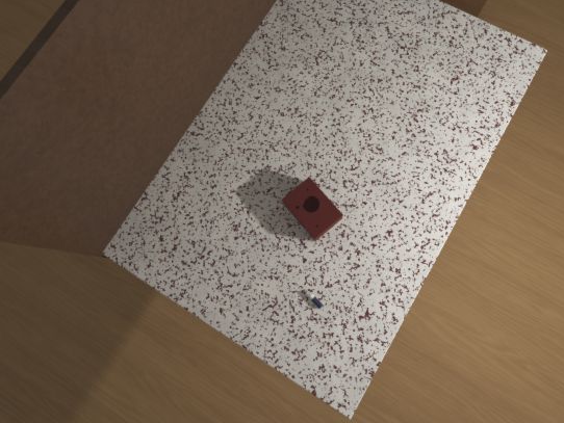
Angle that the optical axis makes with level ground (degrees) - 79 deg
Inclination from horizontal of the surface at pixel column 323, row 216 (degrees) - 0 deg
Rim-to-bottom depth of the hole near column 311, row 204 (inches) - 1 inch
